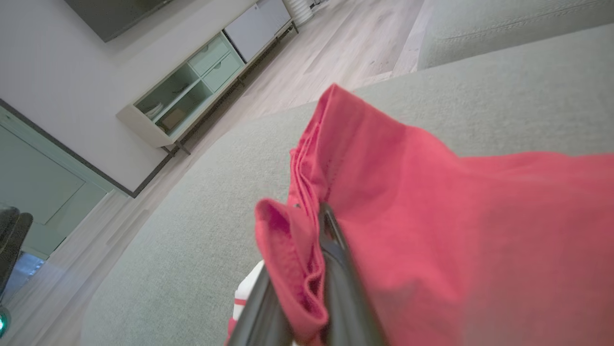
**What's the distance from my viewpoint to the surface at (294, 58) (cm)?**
205.4

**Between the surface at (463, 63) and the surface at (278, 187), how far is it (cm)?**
23.8

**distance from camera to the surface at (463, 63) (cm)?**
24.7

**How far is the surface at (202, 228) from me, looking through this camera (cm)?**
28.7

